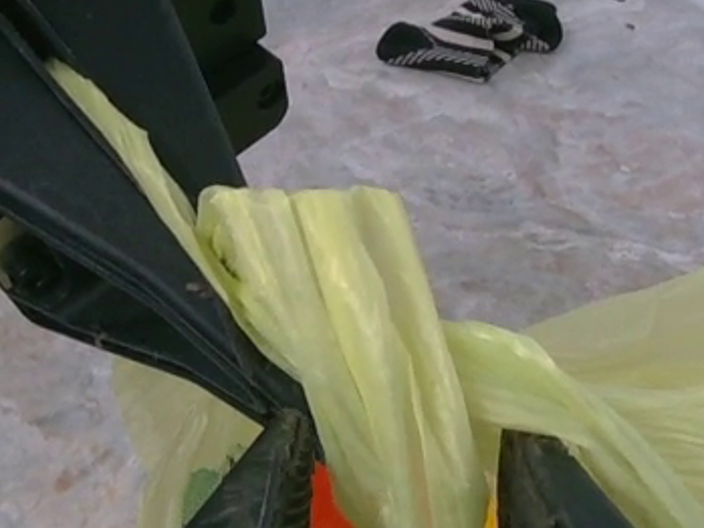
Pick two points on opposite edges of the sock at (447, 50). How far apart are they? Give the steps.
Actual span ~ 10.3 cm
Edges: (382, 38), (503, 62)
Span in pixels = sqrt((503 - 382)**2 + (62 - 38)**2) = 123 px
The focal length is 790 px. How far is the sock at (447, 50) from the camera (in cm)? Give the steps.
Depth = focal length * actual span / span in pixels = 790 * 10.3 / 123 = 66.2 cm
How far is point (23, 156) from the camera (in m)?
0.107
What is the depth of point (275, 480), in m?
0.074
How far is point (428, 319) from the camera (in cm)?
10.3
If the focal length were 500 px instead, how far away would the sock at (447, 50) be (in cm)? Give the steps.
Depth = focal length * actual span / span in pixels = 500 * 10.3 / 123 = 41.9 cm
